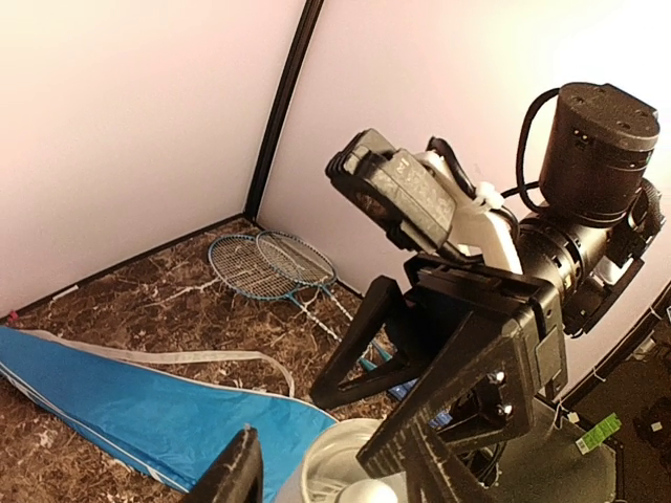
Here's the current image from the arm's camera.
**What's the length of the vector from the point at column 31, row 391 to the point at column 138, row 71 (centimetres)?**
53.9 cm.

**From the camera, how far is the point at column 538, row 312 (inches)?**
4.9 in.

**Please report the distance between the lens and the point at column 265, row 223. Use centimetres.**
106.2 cm.

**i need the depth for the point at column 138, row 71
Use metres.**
0.508 m.

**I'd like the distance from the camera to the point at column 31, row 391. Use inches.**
14.5 in.

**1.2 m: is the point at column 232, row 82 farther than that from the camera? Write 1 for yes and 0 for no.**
0

